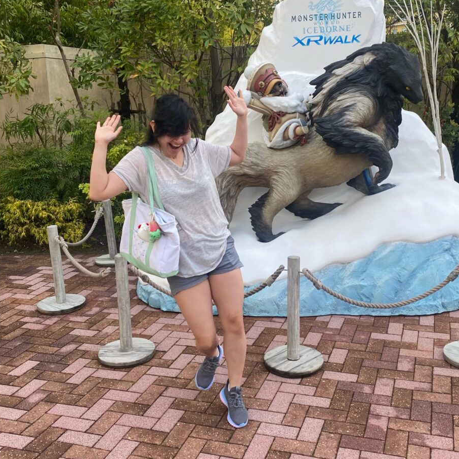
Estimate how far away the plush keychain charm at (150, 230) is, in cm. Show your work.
Endpoints: (137, 232), (161, 233)
Actual size ≈ 11.1 cm
Size in pixels = √((161 - 137)² + (233 - 232)²) = 24 px
Focal length ≈ 530 px
Distance from the camera = focal length · actual size / size in pixels = 530 · 11.1 / 24 = 245.1 cm
